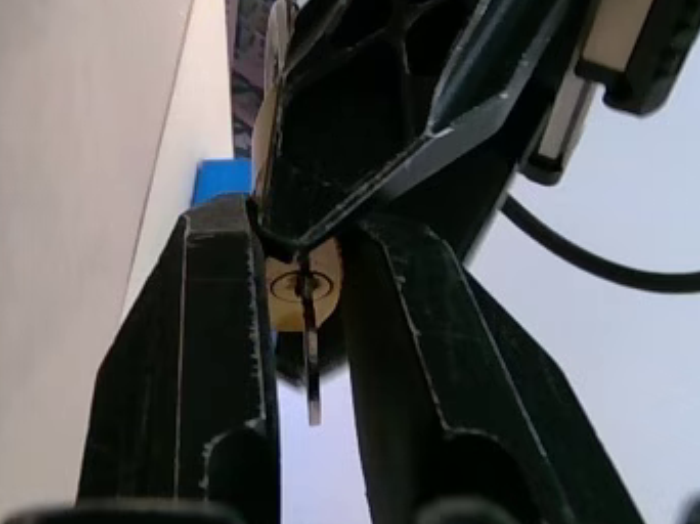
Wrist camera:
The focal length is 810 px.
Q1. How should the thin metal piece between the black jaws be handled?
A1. Grip it gently and avoid bending it.

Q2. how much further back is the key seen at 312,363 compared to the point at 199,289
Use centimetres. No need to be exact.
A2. 2 cm

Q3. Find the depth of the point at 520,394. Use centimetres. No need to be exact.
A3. 7 cm

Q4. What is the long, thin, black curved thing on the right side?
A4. It looks like a black cable.

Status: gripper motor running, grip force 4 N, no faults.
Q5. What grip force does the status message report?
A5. The status message reports a grip force of 4 N.

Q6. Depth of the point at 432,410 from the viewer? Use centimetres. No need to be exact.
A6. 7 cm

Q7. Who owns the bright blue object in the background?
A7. I can't tell from the photo who owns the blue object.

